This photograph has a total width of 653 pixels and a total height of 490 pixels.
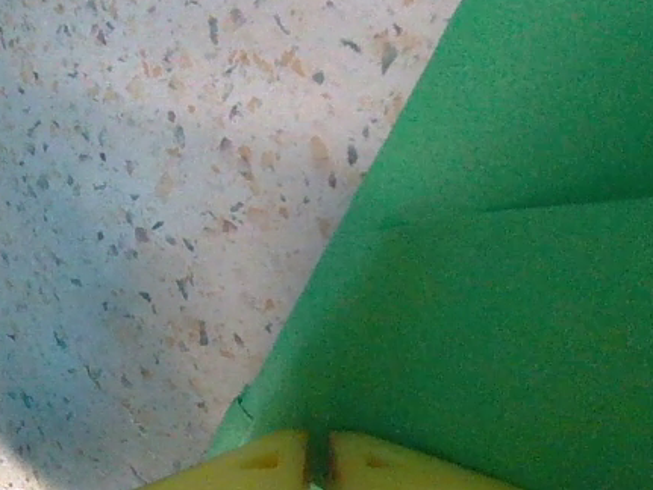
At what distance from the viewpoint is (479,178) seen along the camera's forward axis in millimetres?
67

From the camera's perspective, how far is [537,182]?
0.211 feet

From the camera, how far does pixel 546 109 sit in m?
0.062

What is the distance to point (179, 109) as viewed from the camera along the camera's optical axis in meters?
0.093

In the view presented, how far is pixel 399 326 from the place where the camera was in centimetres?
7.6

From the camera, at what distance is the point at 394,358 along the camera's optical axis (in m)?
0.078

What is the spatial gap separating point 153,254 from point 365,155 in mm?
47

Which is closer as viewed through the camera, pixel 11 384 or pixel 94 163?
pixel 94 163

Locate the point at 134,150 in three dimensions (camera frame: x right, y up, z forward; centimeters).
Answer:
(-3.3, 1.6, 10.1)

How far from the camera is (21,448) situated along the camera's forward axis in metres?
0.150

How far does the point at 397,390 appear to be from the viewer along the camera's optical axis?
0.257ft

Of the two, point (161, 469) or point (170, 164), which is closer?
point (170, 164)

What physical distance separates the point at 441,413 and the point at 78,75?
3.29 inches

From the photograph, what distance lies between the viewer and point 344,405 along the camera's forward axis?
84 mm

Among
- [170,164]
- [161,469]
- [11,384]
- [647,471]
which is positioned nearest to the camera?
[647,471]

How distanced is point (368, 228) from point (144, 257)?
4.9 cm

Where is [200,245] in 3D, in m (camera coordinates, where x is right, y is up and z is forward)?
(-0.021, 0.000, 0.098)

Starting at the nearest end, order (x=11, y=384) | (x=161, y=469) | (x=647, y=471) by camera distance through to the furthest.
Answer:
1. (x=647, y=471)
2. (x=161, y=469)
3. (x=11, y=384)

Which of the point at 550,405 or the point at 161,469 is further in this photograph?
the point at 161,469

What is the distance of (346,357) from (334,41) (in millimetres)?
42

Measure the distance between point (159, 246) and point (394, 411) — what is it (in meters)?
0.050

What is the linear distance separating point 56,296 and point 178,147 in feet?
0.170

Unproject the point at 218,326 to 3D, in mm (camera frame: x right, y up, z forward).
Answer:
(-18, -14, 101)
